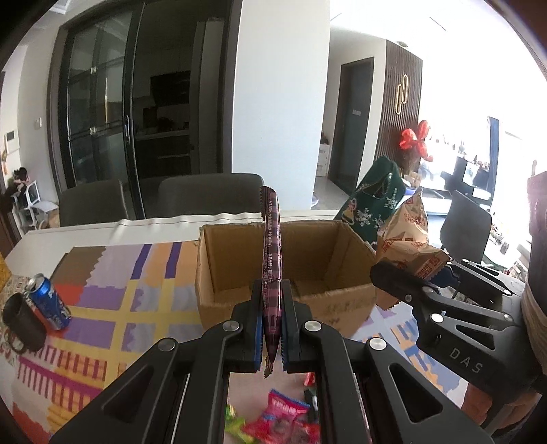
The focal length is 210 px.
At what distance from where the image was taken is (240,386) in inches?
9.27

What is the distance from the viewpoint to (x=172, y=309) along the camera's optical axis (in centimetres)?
33.6

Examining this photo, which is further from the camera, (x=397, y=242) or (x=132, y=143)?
(x=132, y=143)

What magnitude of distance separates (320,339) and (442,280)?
0.405 feet

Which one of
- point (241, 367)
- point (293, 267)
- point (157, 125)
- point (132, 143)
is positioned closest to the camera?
point (241, 367)

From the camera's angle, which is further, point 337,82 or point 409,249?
point 337,82

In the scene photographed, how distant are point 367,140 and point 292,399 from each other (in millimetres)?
2818

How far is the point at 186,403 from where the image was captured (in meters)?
0.040

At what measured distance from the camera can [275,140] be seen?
1282 mm

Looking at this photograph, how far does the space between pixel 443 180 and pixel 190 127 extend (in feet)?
12.228

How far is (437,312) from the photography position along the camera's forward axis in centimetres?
8.0

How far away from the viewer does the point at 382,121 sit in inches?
78.59

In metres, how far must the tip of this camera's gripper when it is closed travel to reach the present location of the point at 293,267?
0.252

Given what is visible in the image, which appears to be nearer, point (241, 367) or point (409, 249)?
point (241, 367)

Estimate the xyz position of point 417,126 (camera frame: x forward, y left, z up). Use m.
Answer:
(2.034, -1.964, 1.410)

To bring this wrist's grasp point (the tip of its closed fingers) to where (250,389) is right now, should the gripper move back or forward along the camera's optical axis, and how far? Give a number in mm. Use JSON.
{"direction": "forward", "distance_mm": 102}

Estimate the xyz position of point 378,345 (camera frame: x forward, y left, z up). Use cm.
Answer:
(6.3, -4.0, -4.2)

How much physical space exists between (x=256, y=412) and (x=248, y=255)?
0.801 ft

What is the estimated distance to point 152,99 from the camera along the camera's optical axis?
2.458m

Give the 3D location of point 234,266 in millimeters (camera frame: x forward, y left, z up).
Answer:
(348, 62, -57)

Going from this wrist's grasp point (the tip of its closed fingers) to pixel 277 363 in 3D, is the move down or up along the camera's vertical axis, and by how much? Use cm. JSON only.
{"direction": "down", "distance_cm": 16.2}

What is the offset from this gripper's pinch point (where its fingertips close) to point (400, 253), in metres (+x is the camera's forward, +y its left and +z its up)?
(0.004, -0.096, 0.019)

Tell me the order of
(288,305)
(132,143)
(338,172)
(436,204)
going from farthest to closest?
(338,172) → (436,204) → (132,143) → (288,305)

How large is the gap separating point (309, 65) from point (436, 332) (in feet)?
4.873

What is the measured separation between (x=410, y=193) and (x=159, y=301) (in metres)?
2.667

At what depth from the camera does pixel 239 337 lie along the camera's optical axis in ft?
0.246

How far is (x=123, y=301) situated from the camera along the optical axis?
32.8 cm
